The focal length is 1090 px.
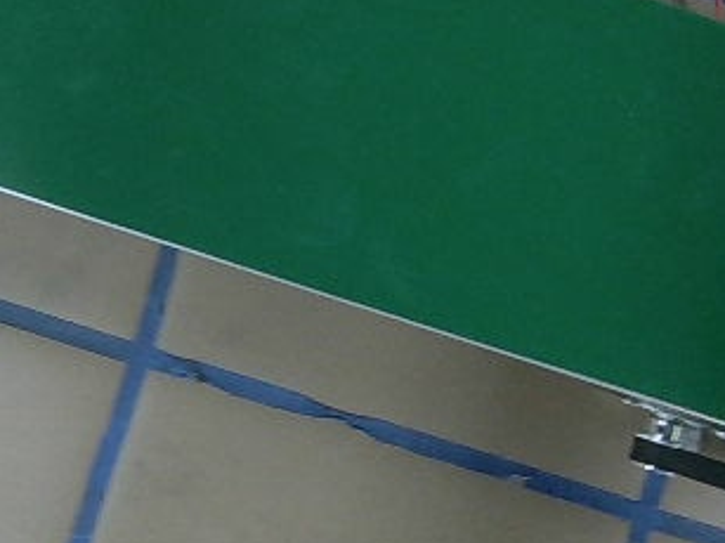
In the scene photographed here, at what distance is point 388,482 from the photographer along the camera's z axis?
49.3 cm

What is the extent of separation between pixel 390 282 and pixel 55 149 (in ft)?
0.457

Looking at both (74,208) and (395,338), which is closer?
(74,208)

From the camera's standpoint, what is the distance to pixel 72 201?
16.37 inches

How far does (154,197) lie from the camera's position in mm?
418

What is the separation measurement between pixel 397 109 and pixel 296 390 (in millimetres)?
140

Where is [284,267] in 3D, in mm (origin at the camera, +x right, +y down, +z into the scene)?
(-30, -1, 421)

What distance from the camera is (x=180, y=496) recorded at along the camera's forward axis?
0.486 metres

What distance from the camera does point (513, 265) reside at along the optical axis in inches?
16.87

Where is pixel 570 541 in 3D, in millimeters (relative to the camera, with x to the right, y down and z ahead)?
(93, 122, 499)

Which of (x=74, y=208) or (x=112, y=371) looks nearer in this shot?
(x=74, y=208)

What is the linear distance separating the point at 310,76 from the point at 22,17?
0.374 ft

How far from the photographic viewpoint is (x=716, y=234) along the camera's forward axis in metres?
0.434

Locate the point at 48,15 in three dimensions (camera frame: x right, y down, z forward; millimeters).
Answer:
(-122, -99, 417)

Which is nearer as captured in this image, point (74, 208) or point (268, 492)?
point (74, 208)

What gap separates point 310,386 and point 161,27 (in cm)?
17.2

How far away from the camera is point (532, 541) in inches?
19.60

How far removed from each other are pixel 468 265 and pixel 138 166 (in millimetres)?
134

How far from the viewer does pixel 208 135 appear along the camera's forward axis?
42.1 centimetres

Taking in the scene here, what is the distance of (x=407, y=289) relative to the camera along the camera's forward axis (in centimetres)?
42.5

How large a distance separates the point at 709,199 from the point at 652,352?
0.064 metres
